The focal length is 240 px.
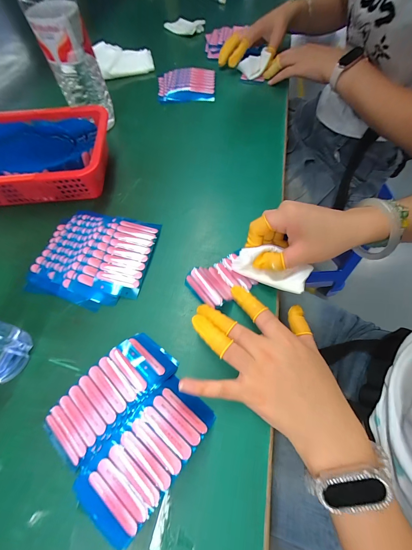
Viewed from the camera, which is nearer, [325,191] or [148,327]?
[148,327]

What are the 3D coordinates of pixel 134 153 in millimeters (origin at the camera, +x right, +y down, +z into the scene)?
(-146, -246, 497)

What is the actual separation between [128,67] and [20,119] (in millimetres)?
308

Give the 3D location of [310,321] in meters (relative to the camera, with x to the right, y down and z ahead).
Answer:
(0.207, 0.092, 0.484)

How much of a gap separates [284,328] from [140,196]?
10.88 inches

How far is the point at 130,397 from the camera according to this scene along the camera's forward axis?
0.726ft

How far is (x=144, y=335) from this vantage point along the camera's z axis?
275 mm

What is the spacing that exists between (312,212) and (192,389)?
0.699 feet

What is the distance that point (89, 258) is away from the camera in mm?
303

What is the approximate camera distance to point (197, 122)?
1.723 feet

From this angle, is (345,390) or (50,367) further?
(345,390)

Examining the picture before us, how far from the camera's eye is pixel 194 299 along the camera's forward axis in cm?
29.4

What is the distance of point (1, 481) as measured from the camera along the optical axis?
22.0cm

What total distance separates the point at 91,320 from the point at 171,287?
0.10 meters

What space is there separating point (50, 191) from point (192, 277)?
251 mm

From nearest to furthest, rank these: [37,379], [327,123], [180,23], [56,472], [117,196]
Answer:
[56,472] < [37,379] < [117,196] < [327,123] < [180,23]

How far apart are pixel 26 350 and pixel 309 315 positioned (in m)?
0.46

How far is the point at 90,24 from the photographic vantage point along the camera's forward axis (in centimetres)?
101.8

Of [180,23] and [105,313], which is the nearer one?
[105,313]

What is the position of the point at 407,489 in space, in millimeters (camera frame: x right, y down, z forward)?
(220, 235, 267)

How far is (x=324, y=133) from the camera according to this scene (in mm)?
575

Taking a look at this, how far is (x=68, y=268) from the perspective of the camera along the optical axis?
11.79 inches

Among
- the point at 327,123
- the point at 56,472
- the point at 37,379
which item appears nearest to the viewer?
the point at 56,472
